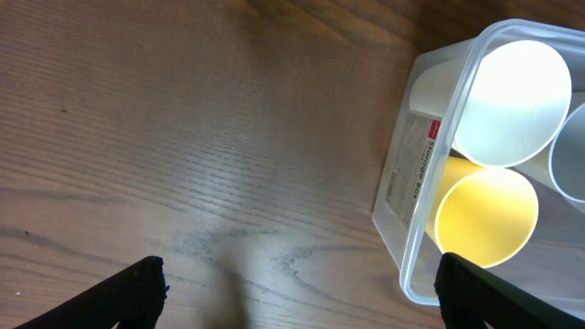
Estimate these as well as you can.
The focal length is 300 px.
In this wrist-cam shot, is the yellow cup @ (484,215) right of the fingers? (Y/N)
Y
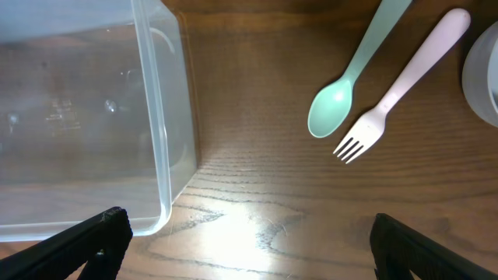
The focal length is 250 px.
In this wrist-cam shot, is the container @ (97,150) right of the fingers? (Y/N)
N
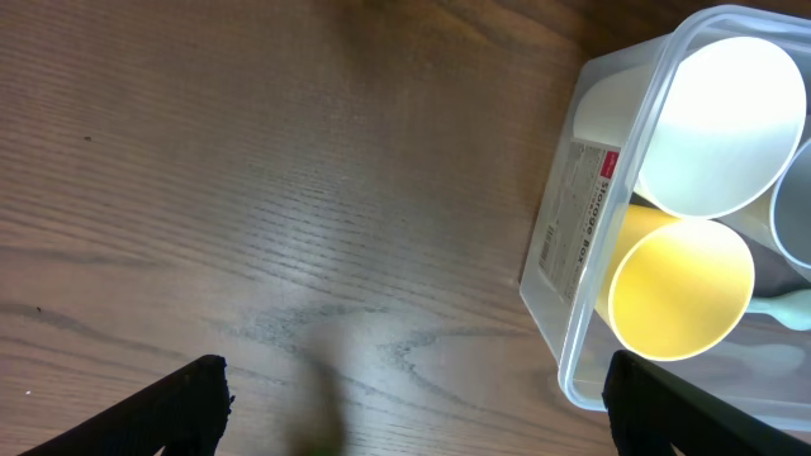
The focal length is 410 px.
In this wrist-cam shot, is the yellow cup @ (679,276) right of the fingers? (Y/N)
Y
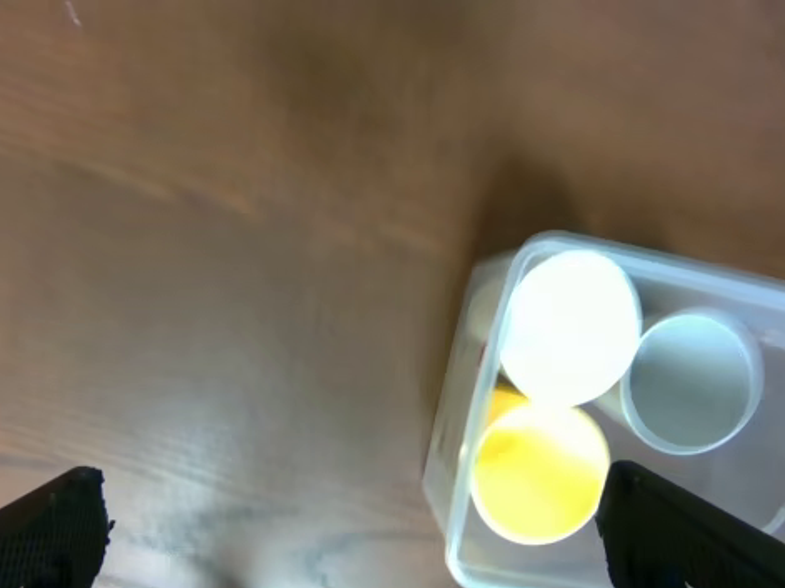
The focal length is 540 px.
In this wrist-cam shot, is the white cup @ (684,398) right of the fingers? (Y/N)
Y
